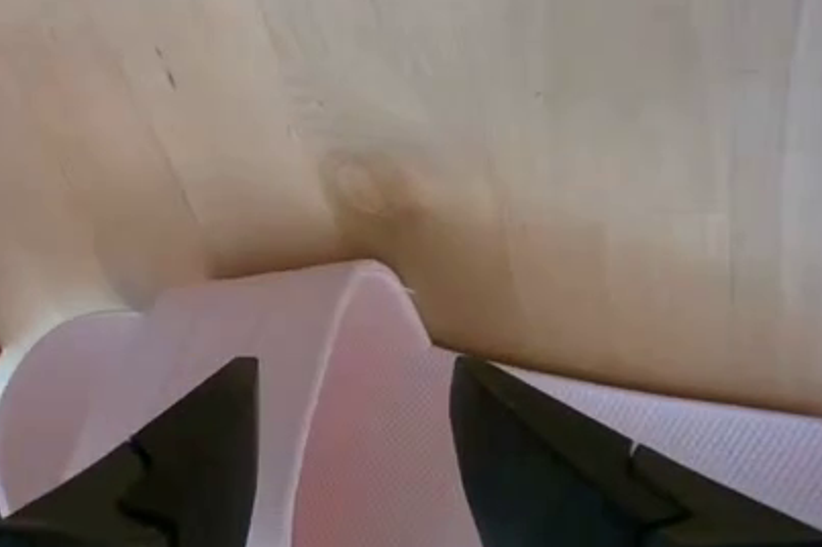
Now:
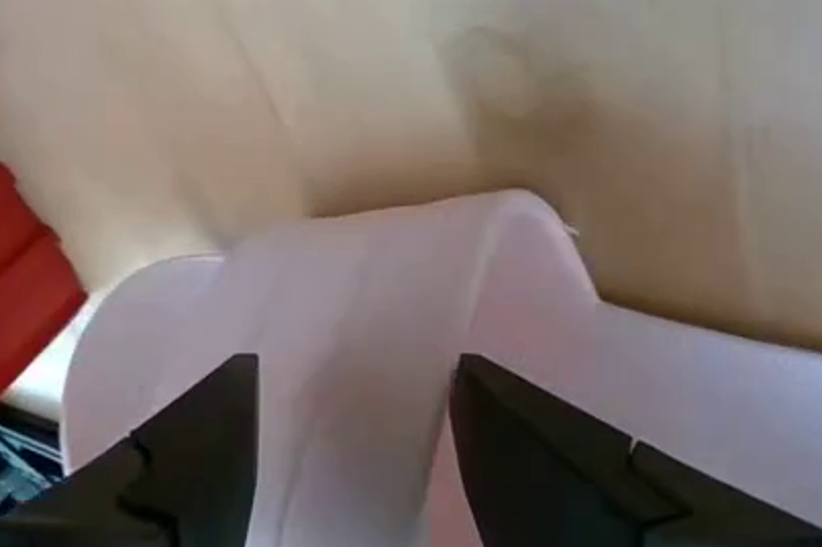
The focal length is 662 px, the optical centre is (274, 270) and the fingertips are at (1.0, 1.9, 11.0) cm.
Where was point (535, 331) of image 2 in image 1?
[383, 369]
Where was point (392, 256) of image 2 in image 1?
[283, 308]
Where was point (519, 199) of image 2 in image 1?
[369, 266]
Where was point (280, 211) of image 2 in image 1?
[184, 274]
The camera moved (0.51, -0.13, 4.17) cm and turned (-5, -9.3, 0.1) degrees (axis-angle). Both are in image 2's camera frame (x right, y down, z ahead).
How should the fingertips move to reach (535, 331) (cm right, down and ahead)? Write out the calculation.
In image 1: (383, 369)
Lens distortion: small
With the camera's turn undone = (383, 369) rotated by (5, 9.3, -0.1) degrees = (496, 313)
Shift in x = 496 - 535 = -39 px
Pixels from centre = 496 - 274 = 222 px
Depth = (focal length * move right - pixels from centre * move ahead) / shift = (662 * 0.51 - 222 * 4.17) / (-39) = (337.62 - 925.74) / (-39) = -588.12 / (-39) = 15.1 cm
Right of the camera = (x - centre x) * depth / focal length = (535 - 274) * 15.1 / 662 = 6.0 cm
Down from the camera = (y - centre y) * depth / focal length = (331 - 270) * 15.1 / 662 = 1.4 cm
From the fingertips = (right, down, depth) - fingertips = (6.0, 1.4, 15.1) - (1.0, 1.9, 11.0) = (5.0, -0.5, 4.1) cm
Between the fingers? no
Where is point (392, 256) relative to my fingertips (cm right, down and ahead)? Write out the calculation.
In image 1: (283, 308)
Lens distortion: small
With the camera's turn undone = (283, 308) rotated by (5, 9.3, -0.1) degrees = (392, 250)
Shift in y = 250 - 256 = -6 px, too small to triangulate
Depth by eye ~ 12.6 cm
Right of the camera = (x - centre x) * depth / focal length = (392 - 274) * 12.6 / 662 = 2.2 cm
Down from the camera = (y - centre y) * depth / focal length = (256 - 270) * 12.6 / 662 = -0.3 cm
From the fingertips = (right, down, depth) - fingertips = (2.2, -0.3, 12.6) - (1.0, 1.9, 11.0) = (1.2, -2.2, 1.6) cm
Between the fingers? no
